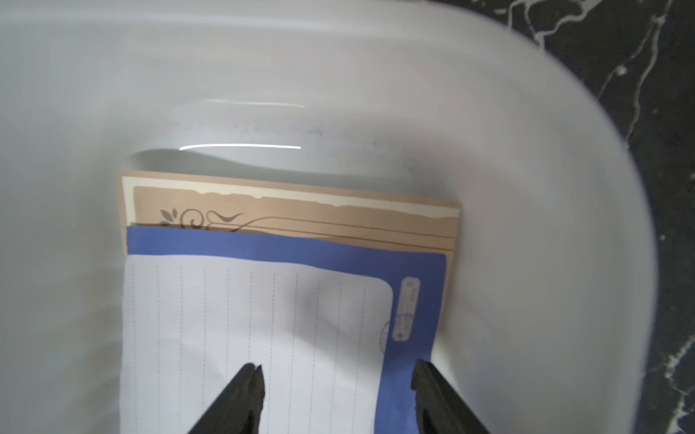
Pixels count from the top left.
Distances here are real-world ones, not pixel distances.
The distance from pixel <431, 316> to pixel <373, 229> is 0.041 m.
Pixel <618, 91> has a depth from the camera of 0.109 m.
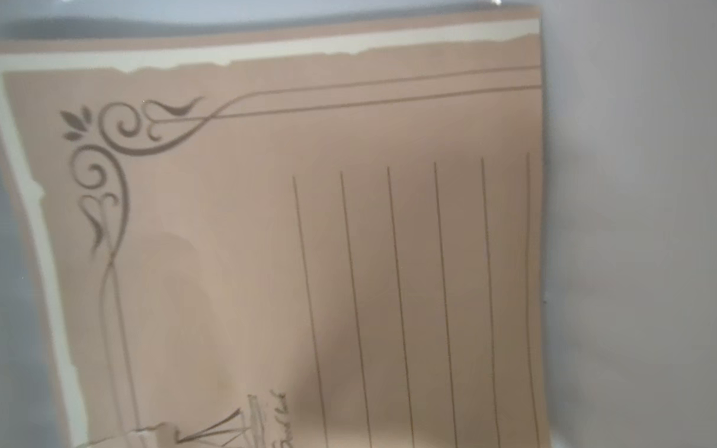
The distance from pixel <438, 384> to pixel <572, 194> is 0.063 m.
Pixel <572, 194> has a depth from the camera of 0.107 m.
